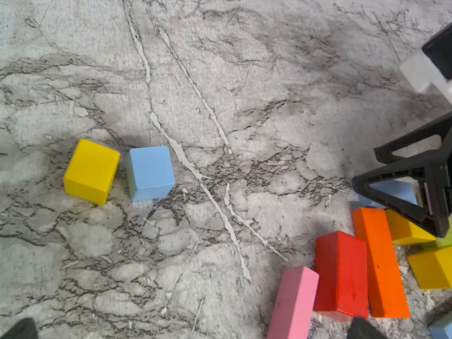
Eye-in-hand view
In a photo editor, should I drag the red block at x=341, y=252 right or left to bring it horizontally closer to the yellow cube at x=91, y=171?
left

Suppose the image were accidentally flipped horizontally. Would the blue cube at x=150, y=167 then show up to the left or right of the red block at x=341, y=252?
right

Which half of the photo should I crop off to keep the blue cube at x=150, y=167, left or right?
right

